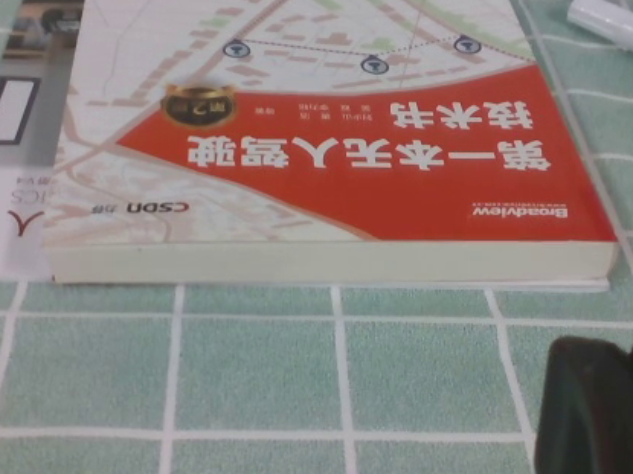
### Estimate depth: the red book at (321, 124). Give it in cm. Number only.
33.1

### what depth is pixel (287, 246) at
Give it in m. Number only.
0.288

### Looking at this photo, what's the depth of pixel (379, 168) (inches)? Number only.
12.3

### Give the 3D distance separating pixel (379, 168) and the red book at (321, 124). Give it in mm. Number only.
32

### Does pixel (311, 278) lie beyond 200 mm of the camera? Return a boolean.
true

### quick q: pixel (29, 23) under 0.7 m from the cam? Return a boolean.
true

